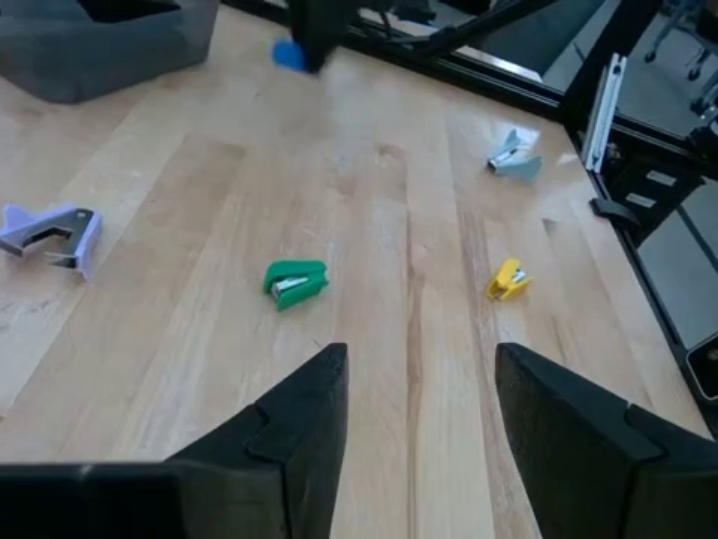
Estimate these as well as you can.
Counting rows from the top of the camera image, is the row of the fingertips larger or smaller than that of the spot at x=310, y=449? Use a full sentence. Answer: The row number is smaller for the fingertips.
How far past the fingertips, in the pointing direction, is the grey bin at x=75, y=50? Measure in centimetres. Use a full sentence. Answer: Along the gripper's pointing direction, the grey bin at x=75, y=50 lies ahead of the fingertips by 28.1 centimetres.
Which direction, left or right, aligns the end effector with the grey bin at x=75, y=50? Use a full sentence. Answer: The grey bin at x=75, y=50 lies to the gripper's left.
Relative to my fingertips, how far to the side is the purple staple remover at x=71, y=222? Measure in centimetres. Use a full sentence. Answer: The left/right gap between the gripper fingers and the purple staple remover at x=71, y=222 measures 18.4 centimetres left.
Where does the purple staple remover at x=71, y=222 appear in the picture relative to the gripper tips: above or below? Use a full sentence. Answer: In the picture, the purple staple remover at x=71, y=222 is above the gripper tips.
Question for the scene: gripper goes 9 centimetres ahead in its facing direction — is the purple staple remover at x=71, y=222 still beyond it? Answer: Yes.
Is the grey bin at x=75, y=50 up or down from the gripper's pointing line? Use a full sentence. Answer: In the gripper's frame, the vertical direction toward the grey bin at x=75, y=50 is up.
